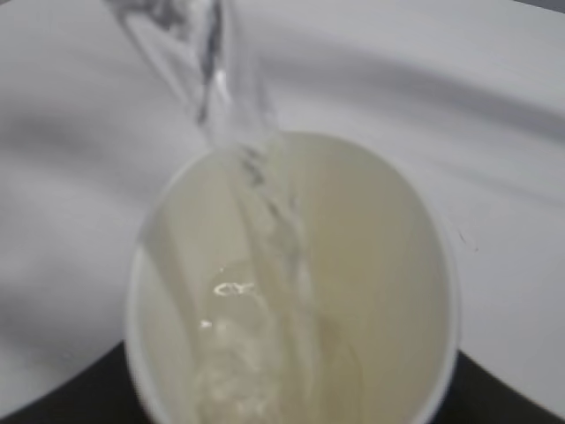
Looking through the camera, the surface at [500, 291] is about 25.2 centimetres away.
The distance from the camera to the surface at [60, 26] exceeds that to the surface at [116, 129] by 9.5 centimetres.
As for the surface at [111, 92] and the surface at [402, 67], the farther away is the surface at [402, 67].
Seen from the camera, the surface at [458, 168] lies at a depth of 32.4 centimetres.
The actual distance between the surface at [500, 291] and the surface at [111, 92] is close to 31.4 centimetres.
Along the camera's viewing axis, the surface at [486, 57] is 44.8 centimetres out.
